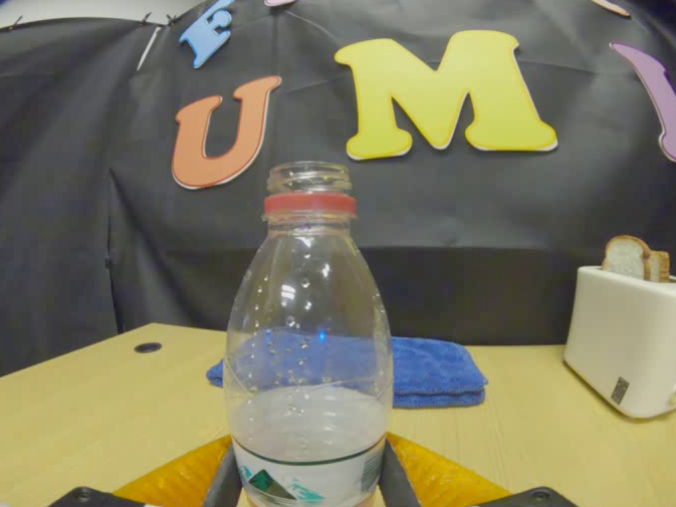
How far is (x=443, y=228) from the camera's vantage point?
0.53 meters

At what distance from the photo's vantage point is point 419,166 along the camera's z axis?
0.54 meters

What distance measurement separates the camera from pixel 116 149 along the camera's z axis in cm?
84.7

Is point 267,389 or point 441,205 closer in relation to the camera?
point 267,389

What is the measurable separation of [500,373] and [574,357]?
0.393 feet

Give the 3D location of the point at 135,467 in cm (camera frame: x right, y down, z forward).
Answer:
(-17.4, 19.8, 18.4)

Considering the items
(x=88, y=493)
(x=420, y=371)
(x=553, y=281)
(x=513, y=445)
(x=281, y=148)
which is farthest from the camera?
(x=281, y=148)

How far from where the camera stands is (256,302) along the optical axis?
0.11 m

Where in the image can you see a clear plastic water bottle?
[309, 367]

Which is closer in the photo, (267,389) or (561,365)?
(267,389)

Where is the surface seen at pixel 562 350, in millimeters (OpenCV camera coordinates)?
(376, 154, 432)

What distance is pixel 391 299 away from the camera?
0.57 meters

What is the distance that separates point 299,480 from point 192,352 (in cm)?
48.2

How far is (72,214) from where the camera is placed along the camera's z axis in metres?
0.70

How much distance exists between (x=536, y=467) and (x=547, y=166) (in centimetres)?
49.2

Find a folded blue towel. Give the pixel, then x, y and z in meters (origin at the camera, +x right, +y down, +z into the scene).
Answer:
(431, 370), at (0.111, 0.147, 0.347)

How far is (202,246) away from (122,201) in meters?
0.37

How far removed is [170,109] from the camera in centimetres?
78.6

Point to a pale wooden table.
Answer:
(70, 418)

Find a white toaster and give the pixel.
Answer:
(637, 337)

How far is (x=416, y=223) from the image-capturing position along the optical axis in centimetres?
54.9
